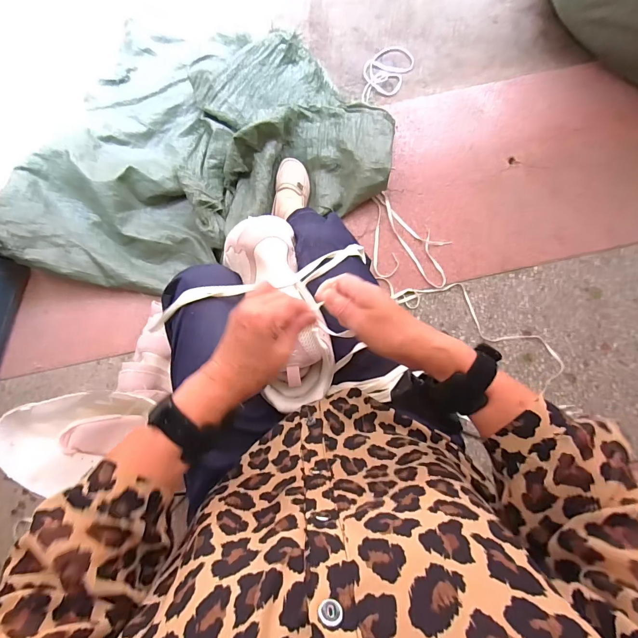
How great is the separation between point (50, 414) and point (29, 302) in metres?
0.56

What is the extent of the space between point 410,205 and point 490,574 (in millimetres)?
866

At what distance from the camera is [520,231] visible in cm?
92.5

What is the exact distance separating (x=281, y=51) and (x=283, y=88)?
0.302ft

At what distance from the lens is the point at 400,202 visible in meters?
0.92

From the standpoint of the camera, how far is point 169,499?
0.28 meters

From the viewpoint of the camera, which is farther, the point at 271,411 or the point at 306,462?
the point at 271,411

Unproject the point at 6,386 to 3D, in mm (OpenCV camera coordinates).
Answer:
(-772, 167, 870)

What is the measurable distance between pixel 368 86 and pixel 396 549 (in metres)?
1.08

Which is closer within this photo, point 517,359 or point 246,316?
point 246,316

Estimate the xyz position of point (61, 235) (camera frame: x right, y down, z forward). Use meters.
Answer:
(-0.609, -0.198, 0.833)

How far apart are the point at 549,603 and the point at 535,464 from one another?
0.11 metres

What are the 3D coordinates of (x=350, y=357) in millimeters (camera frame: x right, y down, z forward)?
(39, 48, 442)

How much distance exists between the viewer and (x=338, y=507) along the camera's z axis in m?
0.27

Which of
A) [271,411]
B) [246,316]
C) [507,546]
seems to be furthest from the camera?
[271,411]

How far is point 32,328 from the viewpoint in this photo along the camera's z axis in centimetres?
89.7

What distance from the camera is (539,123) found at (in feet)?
3.12

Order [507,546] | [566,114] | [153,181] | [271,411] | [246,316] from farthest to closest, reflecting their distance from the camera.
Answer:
1. [566,114]
2. [153,181]
3. [271,411]
4. [246,316]
5. [507,546]

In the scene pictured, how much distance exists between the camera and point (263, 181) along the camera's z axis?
0.83 meters

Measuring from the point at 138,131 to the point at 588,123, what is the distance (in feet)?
3.89

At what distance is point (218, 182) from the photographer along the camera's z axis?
2.877 feet

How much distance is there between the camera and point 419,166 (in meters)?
0.93

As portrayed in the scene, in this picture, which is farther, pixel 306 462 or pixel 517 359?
pixel 517 359
